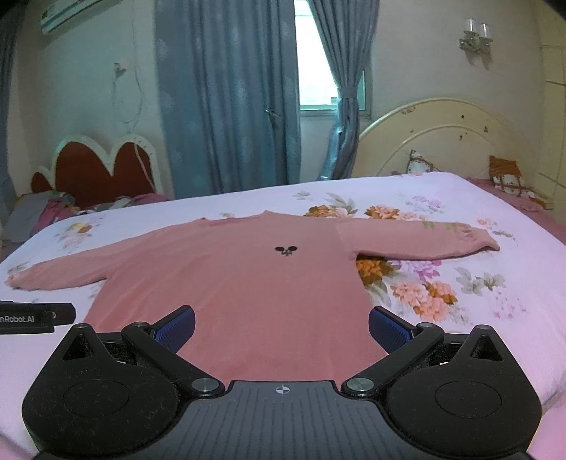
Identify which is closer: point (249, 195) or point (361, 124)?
point (249, 195)

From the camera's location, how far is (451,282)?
1.335ft

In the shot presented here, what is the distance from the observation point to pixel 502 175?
1.513 m

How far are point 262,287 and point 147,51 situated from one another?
1.782m

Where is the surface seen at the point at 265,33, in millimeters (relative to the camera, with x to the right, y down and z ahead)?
(-104, -1223, 1169)

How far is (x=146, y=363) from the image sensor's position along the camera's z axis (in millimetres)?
67

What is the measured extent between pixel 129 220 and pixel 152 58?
130.7 cm

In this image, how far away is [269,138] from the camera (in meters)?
1.496

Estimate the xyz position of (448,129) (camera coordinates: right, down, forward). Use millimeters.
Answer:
(1169, -813, 1467)

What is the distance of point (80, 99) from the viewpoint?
4.287 ft

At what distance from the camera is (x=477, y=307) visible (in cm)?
34.6

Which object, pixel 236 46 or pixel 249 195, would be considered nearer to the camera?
pixel 249 195

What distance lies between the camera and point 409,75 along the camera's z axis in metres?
1.352

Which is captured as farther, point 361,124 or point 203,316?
point 361,124

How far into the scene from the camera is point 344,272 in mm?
458

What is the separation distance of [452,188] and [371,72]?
1095mm

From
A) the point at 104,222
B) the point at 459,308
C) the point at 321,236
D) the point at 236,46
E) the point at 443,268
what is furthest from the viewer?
the point at 236,46

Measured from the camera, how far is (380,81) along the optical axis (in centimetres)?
140.9

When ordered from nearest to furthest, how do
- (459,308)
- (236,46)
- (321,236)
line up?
(459,308) → (321,236) → (236,46)

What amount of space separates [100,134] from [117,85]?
1.266 ft

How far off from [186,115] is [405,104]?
56.19 inches

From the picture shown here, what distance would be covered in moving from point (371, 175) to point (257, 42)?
3.705 ft

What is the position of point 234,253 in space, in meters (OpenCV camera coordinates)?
(-0.099, 0.018, 0.534)
